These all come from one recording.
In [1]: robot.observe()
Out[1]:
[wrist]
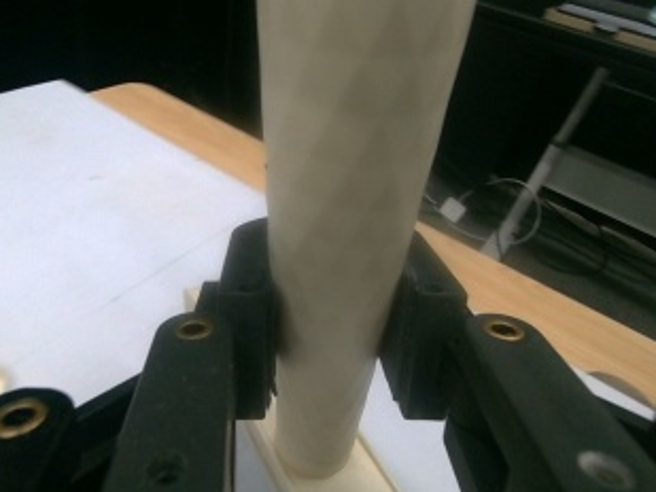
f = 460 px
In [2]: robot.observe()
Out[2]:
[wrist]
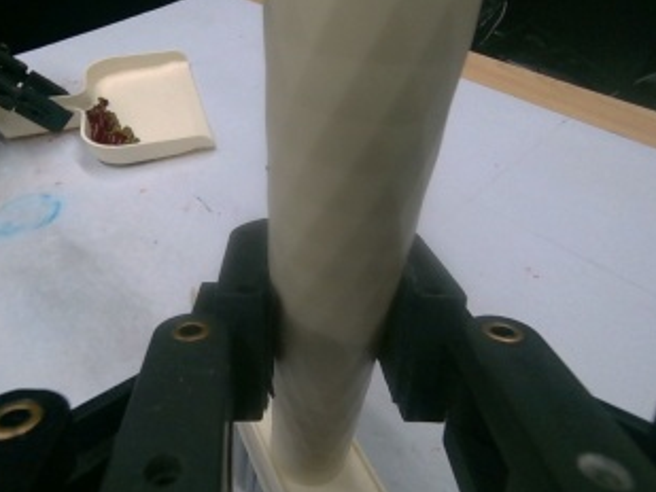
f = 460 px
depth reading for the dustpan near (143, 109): 420 millimeters
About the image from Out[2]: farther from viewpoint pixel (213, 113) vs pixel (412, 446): pixel (213, 113)
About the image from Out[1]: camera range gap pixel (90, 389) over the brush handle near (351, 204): 144 millimeters
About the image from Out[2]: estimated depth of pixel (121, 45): 520 millimeters
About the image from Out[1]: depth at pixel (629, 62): 822 millimeters
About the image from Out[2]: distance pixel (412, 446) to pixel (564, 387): 157 millimeters
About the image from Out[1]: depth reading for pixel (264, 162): 440 millimeters
